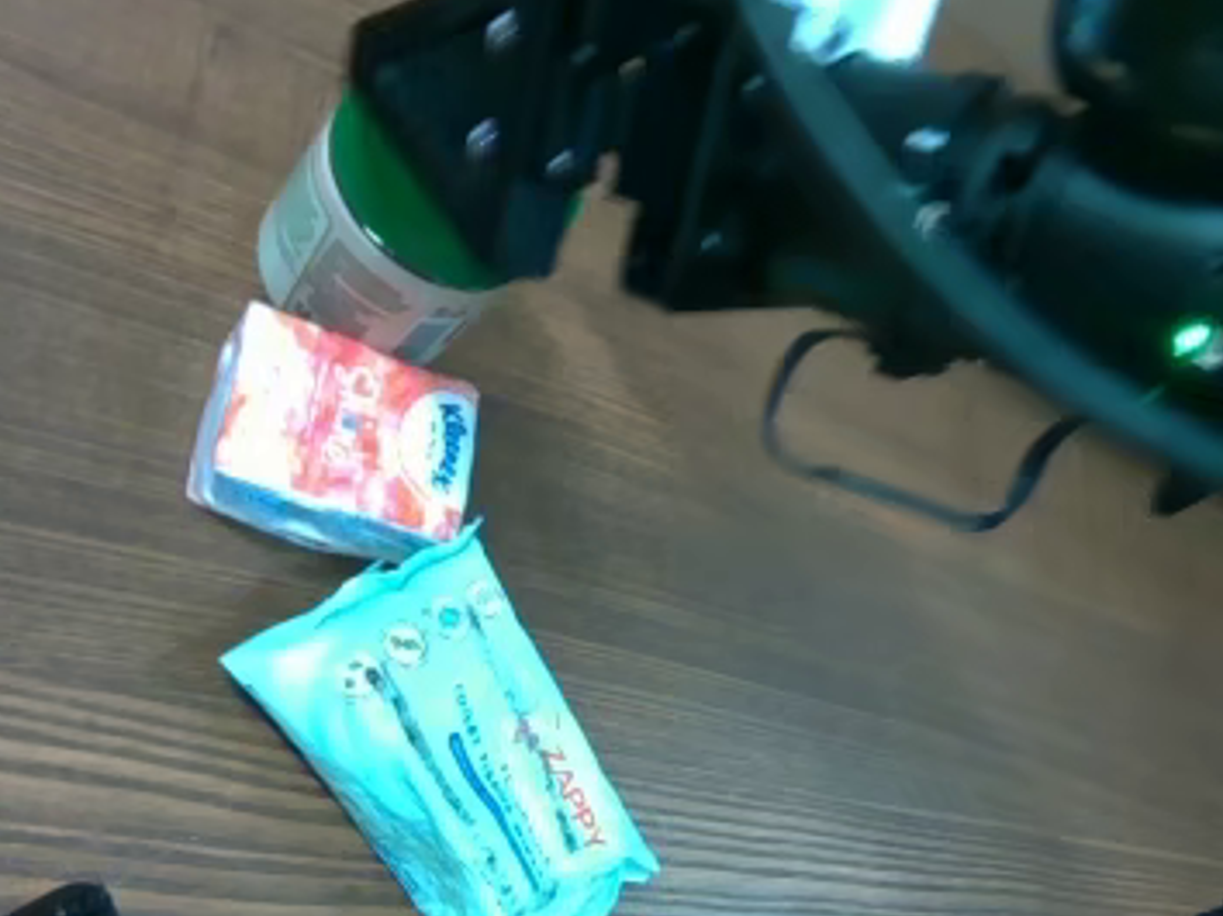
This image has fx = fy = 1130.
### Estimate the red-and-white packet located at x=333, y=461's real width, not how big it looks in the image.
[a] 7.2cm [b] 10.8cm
a

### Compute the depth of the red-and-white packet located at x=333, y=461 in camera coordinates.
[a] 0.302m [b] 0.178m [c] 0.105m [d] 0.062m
a

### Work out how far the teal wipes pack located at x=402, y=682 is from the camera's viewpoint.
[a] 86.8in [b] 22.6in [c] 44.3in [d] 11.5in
d

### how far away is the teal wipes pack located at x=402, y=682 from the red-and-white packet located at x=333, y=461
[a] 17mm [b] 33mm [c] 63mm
c

